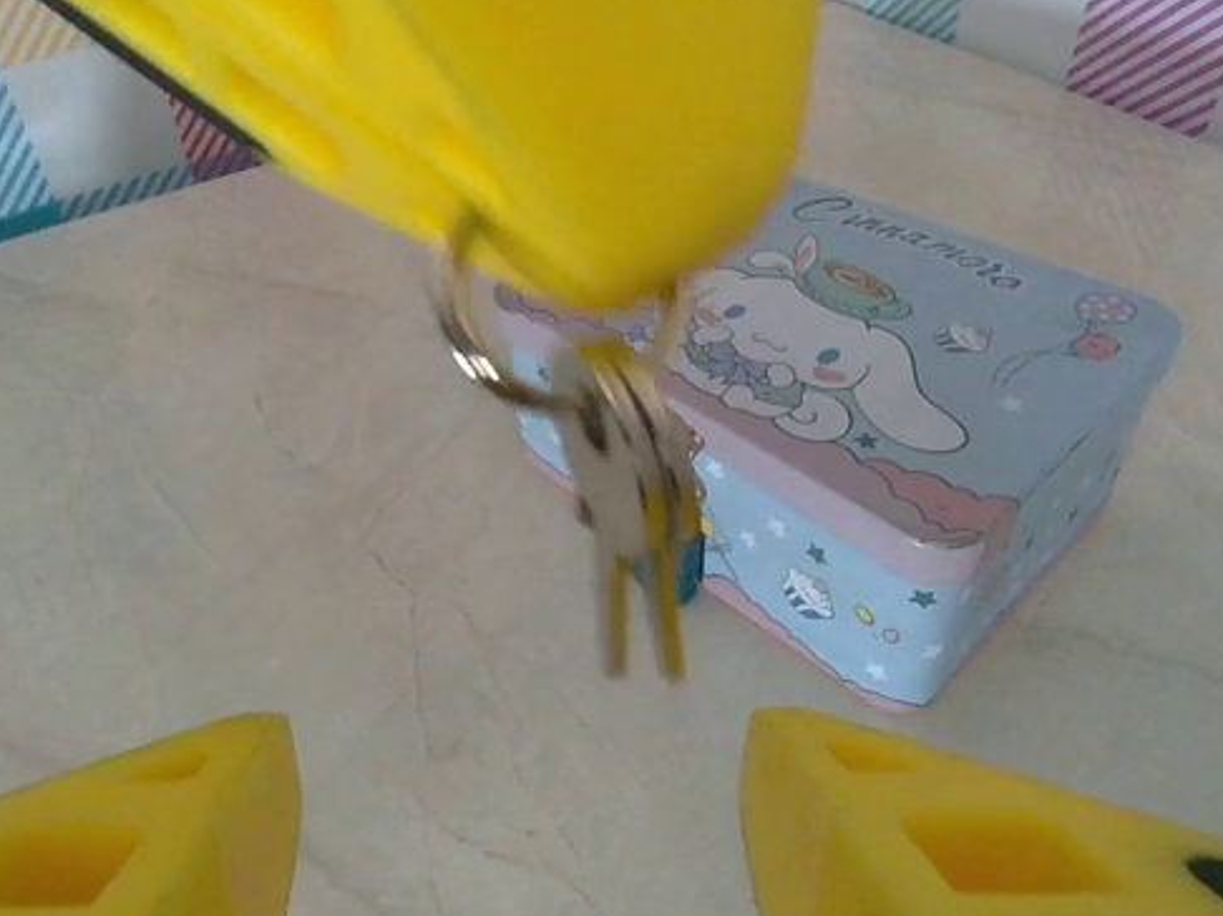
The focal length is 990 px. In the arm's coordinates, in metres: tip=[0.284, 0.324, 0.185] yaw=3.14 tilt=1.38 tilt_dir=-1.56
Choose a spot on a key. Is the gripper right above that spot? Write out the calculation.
Key: pixel (627, 451)
Spot straight below the gripper: (517, 763)
Error right in the picture ≈ 0.010 m
Error up in the picture ≈ -0.006 m, after correcting for the viewing angle (in raw pixels, the point is above the landing spot)
Picture right, in the arm's axes = (cos(yaw), sin(yaw)) = (cos(3.14), sin(3.14)) = (-1.000, 0.002)
Picture up, in the arm's axes = (-sin(yaw), cos(yaw)) = (-0.002, -1.000)
Move = error right * picture right + error up * picture up = 0.010 * (-1.000, 0.002) + (-0.006) * (-0.002, -1.000) = (-0.010, 0.006) m
Target = tip + move = (0.284, 0.324) + (-0.010, 0.006) = (0.274, 0.330) m
Distance to move = sqrt((-0.010)^2 + 0.006^2) = 0.012 m
Lined up (within 0.02 m)? 0.012 < 0.02, so yes
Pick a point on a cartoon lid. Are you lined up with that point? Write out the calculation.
Cartoon lid: pixel (879, 356)
Spot straight below the gripper: (517, 763)
Error right in the picture ≈ 0.101 m
Error up in the picture ≈ 0.180 m
Picture right, in the arm's axes = (cos(yaw), sin(yaw)) = (cos(3.14), sin(3.14)) = (-1.000, 0.002)
Picture up, in the arm's axes = (-sin(yaw), cos(yaw)) = (-0.002, -1.000)
Move = error right * picture right + error up * picture up = 0.101 * (-1.000, 0.002) + 0.180 * (-0.002, -1.000) = (-0.101, -0.180) m
Target = tip + move = (0.284, 0.324) + (-0.101, -0.180) = (0.183, 0.144) m
Distance to move = sqrt((-0.101)^2 + (-0.180)^2) = 0.206 m
Lined up (within 0.02 m)? 0.206 >= 0.02, so no
